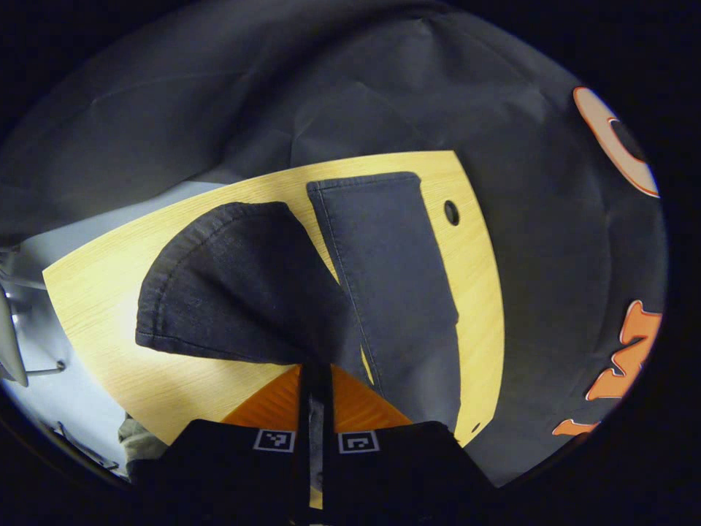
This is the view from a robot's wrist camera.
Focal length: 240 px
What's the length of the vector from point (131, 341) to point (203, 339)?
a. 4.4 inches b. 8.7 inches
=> a.
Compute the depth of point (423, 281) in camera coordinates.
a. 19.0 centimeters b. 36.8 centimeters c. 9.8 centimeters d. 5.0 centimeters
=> b.
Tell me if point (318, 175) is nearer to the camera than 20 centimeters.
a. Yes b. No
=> b.
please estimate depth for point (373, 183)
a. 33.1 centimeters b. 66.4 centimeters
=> a.
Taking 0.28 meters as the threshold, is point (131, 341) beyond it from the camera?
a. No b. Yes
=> a.
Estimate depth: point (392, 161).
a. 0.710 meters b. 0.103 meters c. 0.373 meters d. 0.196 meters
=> c.
